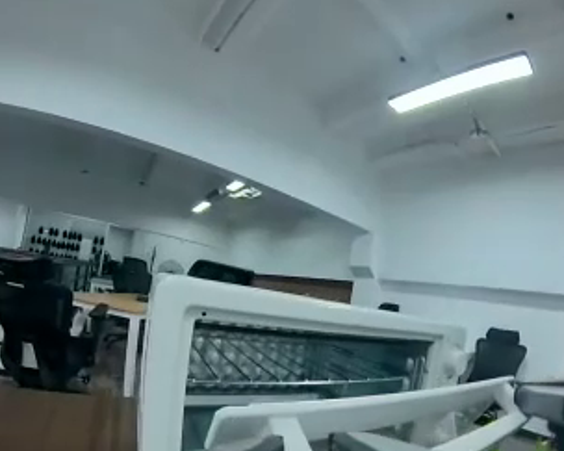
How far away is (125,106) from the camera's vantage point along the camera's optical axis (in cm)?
230.0

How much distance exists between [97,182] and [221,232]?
2.09m

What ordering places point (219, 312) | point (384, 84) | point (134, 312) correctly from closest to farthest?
point (219, 312) → point (134, 312) → point (384, 84)

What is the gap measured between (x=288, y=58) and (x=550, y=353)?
3874mm

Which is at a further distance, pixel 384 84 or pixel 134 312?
pixel 384 84

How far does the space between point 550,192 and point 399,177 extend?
1.83 meters

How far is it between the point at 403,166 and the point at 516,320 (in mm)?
2341

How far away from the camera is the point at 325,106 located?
341.7cm

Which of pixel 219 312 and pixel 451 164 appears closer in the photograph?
pixel 219 312

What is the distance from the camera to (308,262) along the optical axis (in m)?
4.65

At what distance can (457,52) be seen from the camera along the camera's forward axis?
2.11 metres

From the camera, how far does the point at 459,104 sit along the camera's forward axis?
2531 mm

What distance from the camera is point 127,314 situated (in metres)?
1.77

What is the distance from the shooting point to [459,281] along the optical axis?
2.67 meters

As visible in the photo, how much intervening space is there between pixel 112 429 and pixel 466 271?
126.80 inches

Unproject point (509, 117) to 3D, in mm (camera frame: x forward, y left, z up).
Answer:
(2316, -2200, 1181)

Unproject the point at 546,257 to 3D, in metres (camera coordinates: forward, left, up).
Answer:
(2.036, -2.492, -0.169)

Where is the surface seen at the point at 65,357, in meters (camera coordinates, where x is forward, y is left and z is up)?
(1.203, 1.197, -0.654)

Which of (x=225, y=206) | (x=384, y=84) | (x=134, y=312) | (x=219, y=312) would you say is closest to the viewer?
(x=219, y=312)

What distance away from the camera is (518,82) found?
192.4 centimetres

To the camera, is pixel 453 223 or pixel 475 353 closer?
pixel 475 353

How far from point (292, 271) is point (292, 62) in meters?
3.23

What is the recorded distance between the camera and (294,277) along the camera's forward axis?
481.0 centimetres
